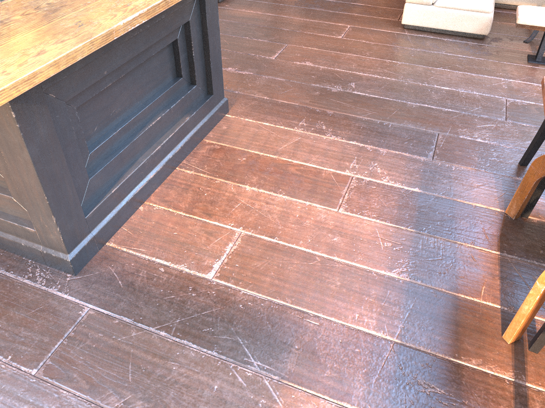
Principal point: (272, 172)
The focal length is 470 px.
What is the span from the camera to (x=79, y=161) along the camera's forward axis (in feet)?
6.70

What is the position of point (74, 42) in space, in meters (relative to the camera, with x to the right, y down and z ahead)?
(-0.71, -0.46, 1.68)

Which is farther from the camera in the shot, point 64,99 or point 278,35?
point 278,35

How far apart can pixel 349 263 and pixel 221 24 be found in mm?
3126

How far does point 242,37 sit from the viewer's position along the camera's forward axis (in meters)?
4.27

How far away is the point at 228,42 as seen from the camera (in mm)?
4196

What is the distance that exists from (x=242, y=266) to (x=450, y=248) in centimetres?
99

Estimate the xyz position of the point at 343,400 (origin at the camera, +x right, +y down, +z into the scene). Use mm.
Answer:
(250, 811, 1668)

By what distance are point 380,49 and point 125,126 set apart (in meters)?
2.54

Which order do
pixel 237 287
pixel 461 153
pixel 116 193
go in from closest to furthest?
pixel 237 287 → pixel 116 193 → pixel 461 153

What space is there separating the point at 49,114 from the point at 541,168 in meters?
2.12

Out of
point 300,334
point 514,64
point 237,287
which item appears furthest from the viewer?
point 514,64

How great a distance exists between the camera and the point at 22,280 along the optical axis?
2091 millimetres

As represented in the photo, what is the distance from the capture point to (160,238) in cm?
229

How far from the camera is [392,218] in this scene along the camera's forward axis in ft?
7.89

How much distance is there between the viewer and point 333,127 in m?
3.09

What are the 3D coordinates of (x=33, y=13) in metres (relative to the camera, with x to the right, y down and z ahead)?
(-0.97, -0.65, 1.91)

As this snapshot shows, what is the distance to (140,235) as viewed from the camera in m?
2.31

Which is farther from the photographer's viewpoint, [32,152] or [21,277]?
[21,277]

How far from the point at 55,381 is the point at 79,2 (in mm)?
1527

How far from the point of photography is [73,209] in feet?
6.61

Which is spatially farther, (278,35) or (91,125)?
(278,35)

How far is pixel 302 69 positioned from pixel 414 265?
2.08 metres
